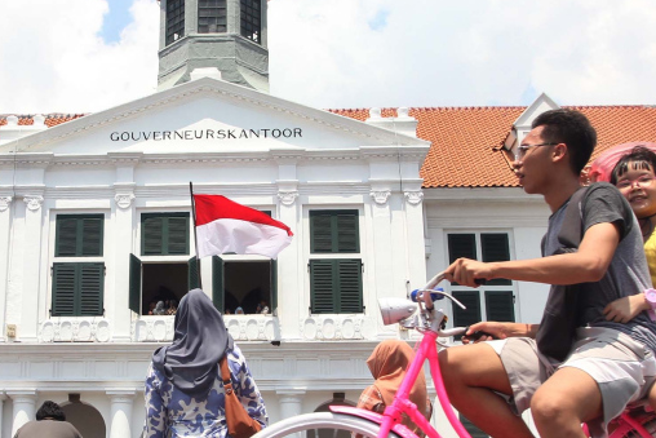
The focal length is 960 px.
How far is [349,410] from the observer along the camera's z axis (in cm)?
329

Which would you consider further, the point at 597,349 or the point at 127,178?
the point at 127,178

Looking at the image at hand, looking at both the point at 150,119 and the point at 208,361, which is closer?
the point at 208,361

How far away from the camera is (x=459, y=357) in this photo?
11.2 feet

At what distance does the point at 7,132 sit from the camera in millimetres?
19435

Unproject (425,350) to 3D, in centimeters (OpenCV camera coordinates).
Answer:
(34, 46, 343)

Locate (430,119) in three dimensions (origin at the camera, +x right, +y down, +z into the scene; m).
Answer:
(2.53, -2.47, 25.09)

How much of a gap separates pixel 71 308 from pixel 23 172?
303 centimetres

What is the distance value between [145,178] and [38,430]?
13829mm

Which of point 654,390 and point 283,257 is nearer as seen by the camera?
point 654,390

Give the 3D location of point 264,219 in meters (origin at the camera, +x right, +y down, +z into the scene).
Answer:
(-0.46, 0.00, 6.89)

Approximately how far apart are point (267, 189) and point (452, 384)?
16336mm

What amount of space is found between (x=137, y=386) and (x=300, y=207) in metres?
4.86

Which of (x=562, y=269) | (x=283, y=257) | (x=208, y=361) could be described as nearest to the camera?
(x=562, y=269)

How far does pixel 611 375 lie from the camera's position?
10.8ft

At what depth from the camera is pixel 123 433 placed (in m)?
17.6

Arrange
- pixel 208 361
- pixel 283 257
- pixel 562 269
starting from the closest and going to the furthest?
pixel 562 269, pixel 208 361, pixel 283 257

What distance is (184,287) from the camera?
1950cm

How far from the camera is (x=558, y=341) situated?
3497 millimetres

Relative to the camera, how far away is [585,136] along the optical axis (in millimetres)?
3715

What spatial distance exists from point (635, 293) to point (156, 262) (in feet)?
53.4

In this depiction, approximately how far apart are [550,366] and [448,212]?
56.8 feet

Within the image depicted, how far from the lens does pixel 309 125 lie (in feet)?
65.8
